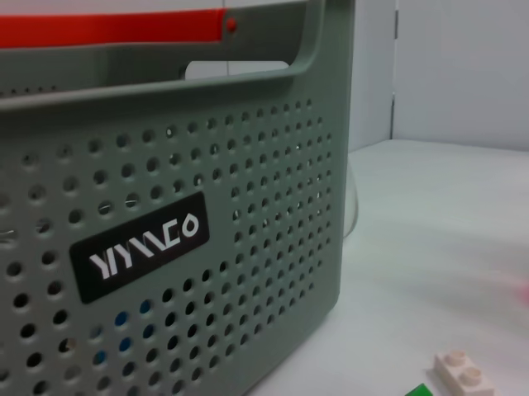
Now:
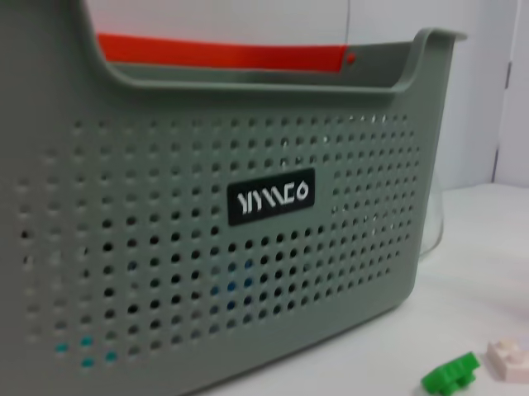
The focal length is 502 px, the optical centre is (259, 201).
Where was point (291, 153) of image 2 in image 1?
[165, 178]
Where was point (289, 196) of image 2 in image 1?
[172, 238]
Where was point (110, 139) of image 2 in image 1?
out of view
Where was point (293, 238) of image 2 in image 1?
[186, 289]
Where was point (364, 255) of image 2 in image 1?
[282, 279]
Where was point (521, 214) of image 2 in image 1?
[427, 173]
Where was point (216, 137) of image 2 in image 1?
[35, 180]
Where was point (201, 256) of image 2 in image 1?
[44, 359]
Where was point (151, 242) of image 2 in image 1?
out of view
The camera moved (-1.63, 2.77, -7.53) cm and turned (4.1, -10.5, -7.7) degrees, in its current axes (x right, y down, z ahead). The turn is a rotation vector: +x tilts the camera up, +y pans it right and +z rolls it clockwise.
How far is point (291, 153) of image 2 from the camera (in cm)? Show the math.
Same point in image 1: (165, 178)
Lens distortion: small
With the camera's turn undone = (165, 178) rotated by (-4.1, 10.5, 7.7) degrees = (259, 208)
Disparity in y = 208 - 153 = 55 px
Pixels from centre = 208 - 201 = 7 px
Depth = (focal length * move down - pixels from centre * move ahead) / disparity = (502 * 2.77 - 7 * (-7.53)) / 55 = (1390.54 - (-52.71)) / 55 = 1443.25 / 55 = 26.2 cm
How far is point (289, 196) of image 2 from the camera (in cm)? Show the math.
Same point in image 1: (172, 238)
Lens distortion: small
With the camera's turn undone = (172, 238) rotated by (-4.1, 10.5, 7.7) degrees = (258, 268)
Disparity in y = 268 - 196 = 72 px
Pixels from centre = 268 - 201 = 67 px
Depth = (focal length * move down - pixels from centre * move ahead) / disparity = (502 * 2.77 - 67 * (-7.53)) / 72 = (1390.54 - (-504.51)) / 72 = 1895.05 / 72 = 26.3 cm
